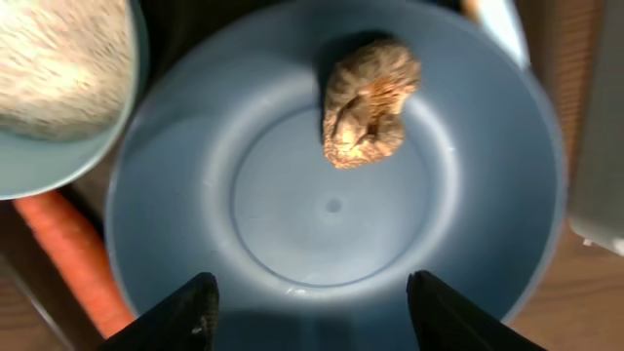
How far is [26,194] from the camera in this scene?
11.9 centimetres

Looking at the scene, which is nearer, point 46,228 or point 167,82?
point 167,82

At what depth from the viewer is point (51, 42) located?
0.433 feet

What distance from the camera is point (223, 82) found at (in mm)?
128

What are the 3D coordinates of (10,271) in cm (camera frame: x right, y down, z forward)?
(-16.1, 5.1, 16.7)

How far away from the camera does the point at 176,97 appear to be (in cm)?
11.7

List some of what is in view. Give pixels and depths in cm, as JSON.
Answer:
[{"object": "blue plate", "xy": [195, 243], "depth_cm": 16.5}]

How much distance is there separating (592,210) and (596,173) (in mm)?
24

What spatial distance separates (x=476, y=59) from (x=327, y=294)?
15.6 cm

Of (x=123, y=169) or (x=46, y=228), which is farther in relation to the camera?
(x=46, y=228)

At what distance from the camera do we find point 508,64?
122mm

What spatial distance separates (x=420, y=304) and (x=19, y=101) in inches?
7.26

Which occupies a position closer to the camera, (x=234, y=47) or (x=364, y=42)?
(x=234, y=47)

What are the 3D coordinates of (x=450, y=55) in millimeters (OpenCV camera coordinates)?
(56, -50, 130)

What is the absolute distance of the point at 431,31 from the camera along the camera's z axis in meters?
0.121

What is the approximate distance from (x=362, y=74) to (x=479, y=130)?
7.0 cm

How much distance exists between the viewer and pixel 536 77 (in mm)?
175

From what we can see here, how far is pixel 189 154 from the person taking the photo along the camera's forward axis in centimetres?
14.4
